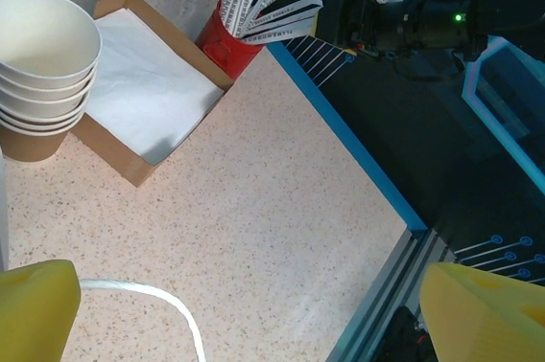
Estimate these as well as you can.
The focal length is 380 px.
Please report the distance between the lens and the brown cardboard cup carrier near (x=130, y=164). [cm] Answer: 43.1
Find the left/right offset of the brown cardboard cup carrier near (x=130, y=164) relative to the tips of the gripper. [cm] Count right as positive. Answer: -13.8
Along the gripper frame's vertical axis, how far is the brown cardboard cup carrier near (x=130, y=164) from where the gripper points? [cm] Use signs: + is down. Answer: 14.4
